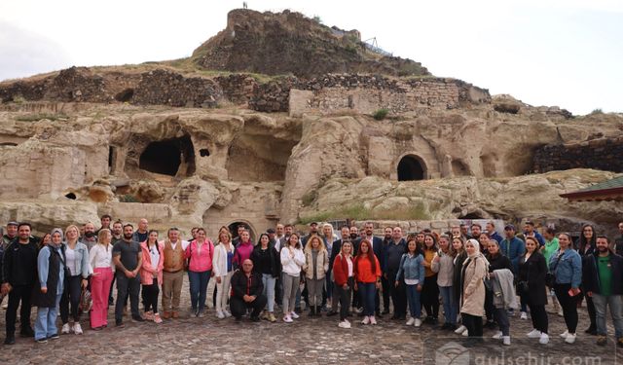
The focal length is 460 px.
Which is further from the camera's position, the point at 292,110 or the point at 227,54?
the point at 227,54

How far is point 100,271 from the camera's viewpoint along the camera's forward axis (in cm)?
694

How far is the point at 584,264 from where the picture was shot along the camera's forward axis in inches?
247

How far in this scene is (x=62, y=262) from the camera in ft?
20.8

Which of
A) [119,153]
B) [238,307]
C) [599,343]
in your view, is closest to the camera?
[599,343]

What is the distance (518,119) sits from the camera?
68.7ft

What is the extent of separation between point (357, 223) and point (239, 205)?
6.77 metres

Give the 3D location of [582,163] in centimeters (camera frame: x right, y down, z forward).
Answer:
(1062, -76, 1802)

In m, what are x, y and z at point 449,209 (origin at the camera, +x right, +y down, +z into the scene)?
(4.09, 0.81, 13.64)

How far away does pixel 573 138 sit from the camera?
64.1ft

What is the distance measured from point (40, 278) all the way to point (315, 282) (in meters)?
4.00

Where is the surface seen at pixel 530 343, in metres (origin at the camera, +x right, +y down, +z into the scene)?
(2.89, 2.12, 6.07)

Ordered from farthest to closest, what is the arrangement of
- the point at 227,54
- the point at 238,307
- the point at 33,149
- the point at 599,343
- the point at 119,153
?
the point at 227,54 → the point at 119,153 → the point at 33,149 → the point at 238,307 → the point at 599,343

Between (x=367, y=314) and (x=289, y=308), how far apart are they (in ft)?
4.18

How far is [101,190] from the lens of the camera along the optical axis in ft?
50.0

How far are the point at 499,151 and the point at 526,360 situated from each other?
15.4m

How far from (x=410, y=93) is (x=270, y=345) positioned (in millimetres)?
18579

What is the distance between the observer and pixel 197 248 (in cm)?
778

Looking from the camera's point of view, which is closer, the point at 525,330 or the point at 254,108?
the point at 525,330

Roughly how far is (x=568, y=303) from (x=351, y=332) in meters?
2.99

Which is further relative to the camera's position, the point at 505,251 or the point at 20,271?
the point at 505,251

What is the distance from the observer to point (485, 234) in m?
6.68

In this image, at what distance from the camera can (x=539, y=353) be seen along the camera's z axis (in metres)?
5.63
